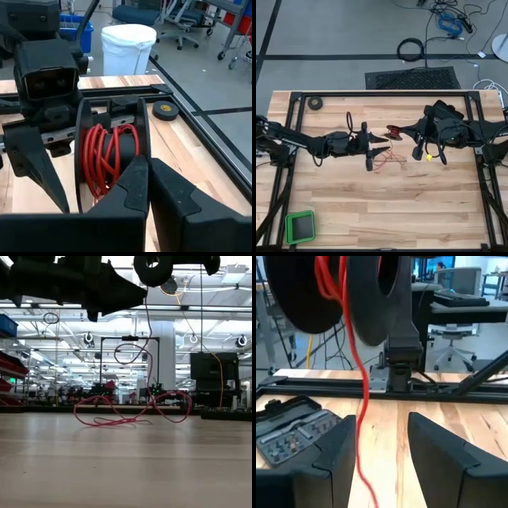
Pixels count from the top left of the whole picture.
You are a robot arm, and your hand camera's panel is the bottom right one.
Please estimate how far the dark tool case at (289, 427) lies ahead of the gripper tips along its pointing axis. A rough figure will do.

~11 inches

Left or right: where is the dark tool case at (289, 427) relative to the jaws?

left

